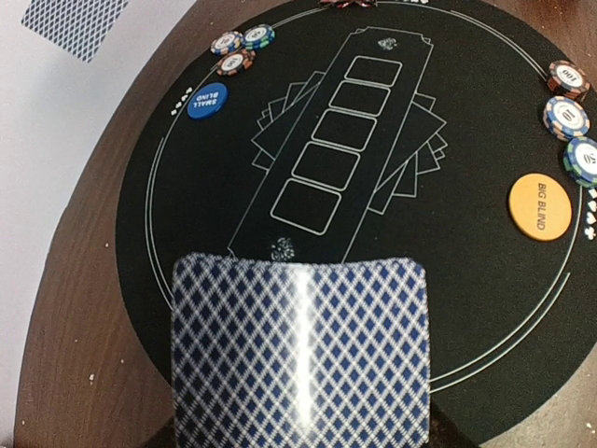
> farther from camera: the spot at 308,144 or the spot at 331,420?
The spot at 308,144.
> camera to the spot at 243,304 distance pls
No need to be exact.
67 mm.
> Which of the spot at 280,244 or the spot at 215,188 is the shorter distance from the camera?
The spot at 280,244.
> Of the spot at 338,343 and the spot at 315,239, which lies nearer to the camera?
The spot at 338,343.
> Taking depth into account, what's the distance between the spot at 315,239 and the spot at 215,188? No need to be exact.
102 mm.
> What's the as-the-crow-flies distance from the spot at 331,420 to the spot at 280,244? No need to be exact.
166 mm.
